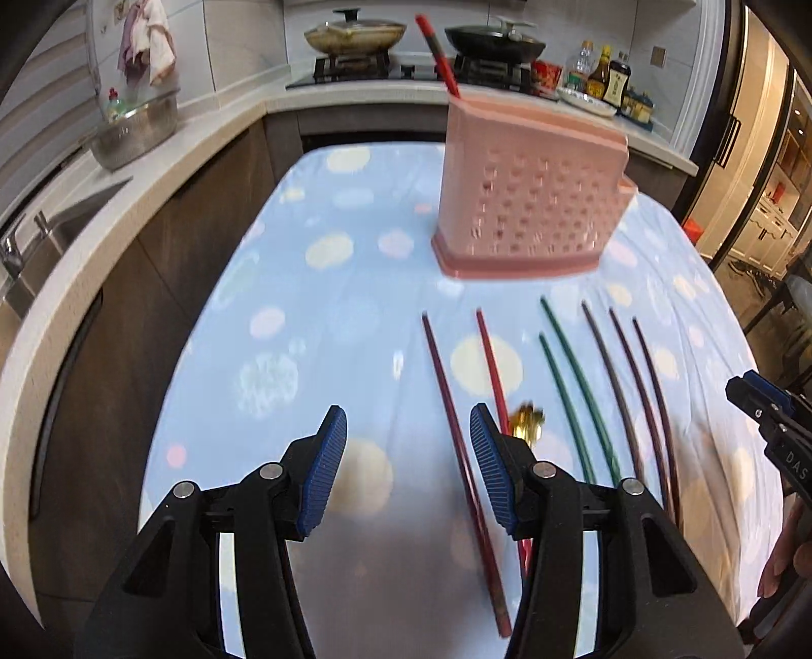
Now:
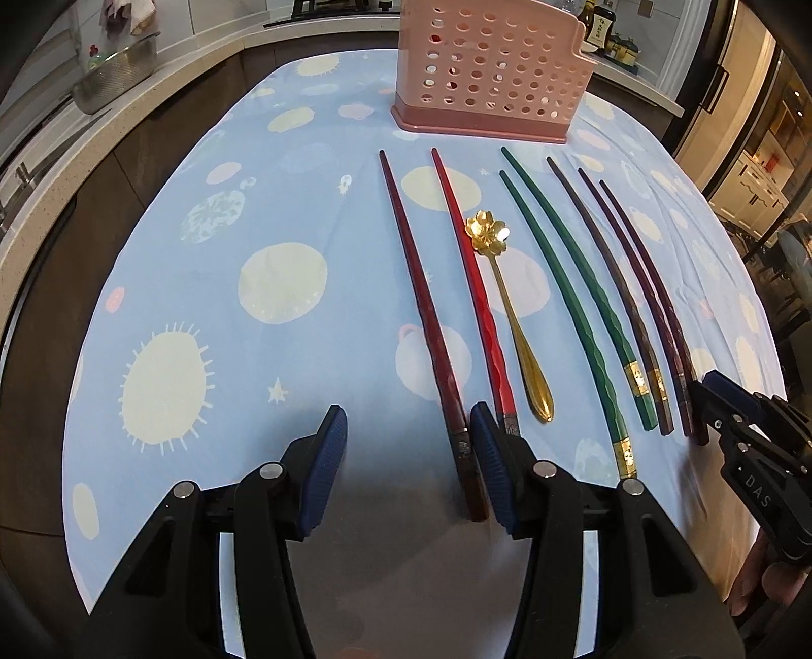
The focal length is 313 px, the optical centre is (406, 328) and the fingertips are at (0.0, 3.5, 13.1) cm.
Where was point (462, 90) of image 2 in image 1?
[508, 238]
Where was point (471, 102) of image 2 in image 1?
[515, 248]
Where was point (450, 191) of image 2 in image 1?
[495, 370]
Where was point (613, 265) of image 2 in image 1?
[629, 427]
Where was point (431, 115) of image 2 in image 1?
[475, 264]
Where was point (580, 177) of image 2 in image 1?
[611, 321]
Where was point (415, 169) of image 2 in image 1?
[462, 341]
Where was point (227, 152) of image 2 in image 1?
[265, 289]
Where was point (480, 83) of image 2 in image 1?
[527, 229]
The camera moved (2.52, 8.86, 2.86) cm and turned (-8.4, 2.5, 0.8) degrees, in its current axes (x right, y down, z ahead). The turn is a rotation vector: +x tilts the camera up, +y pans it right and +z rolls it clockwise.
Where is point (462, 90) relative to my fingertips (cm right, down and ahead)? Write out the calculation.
Match in image 1: (508, 238)
Lens distortion: too large to triangulate
Depth ≈ 20.1 cm
Right of the camera ≈ 4.6 cm
Down from the camera ≈ -19.7 cm
Offset = (right, down, depth) − fingertips = (4.6, -19.7, 20.1) − (0.0, 3.5, 13.1) = (4.6, -23.2, 7.0) cm
Would the fingertips close on that exact spot? no
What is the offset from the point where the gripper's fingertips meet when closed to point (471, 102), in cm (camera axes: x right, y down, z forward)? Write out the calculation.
Match in image 1: (515, 248)
Lens distortion: too large to triangulate
Depth ≈ 21.3 cm
Right of the camera ≈ 5.6 cm
Down from the camera ≈ -19.5 cm
Offset = (right, down, depth) − fingertips = (5.6, -19.5, 21.3) − (0.0, 3.5, 13.1) = (5.6, -23.0, 8.2) cm
Would the fingertips close on that exact spot? no
